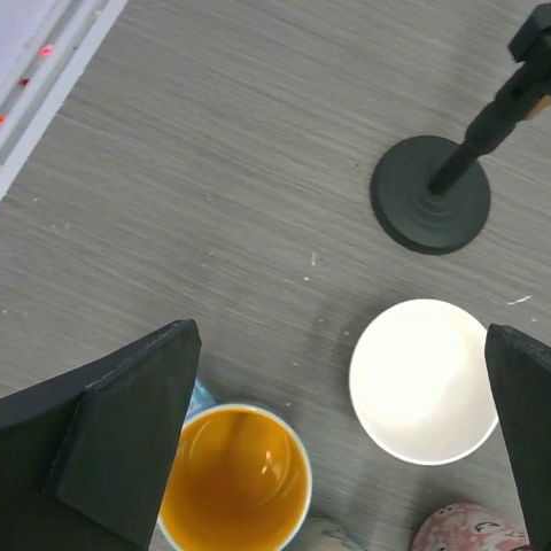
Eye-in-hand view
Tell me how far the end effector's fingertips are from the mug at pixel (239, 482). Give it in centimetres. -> 18.4 centimetres from the fingertips.
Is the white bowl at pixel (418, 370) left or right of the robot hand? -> Right!
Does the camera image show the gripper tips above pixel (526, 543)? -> Yes.
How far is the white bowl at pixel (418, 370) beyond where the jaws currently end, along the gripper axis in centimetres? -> 11.3 centimetres from the fingertips.
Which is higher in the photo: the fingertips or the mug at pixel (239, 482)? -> The fingertips are higher in the photo.
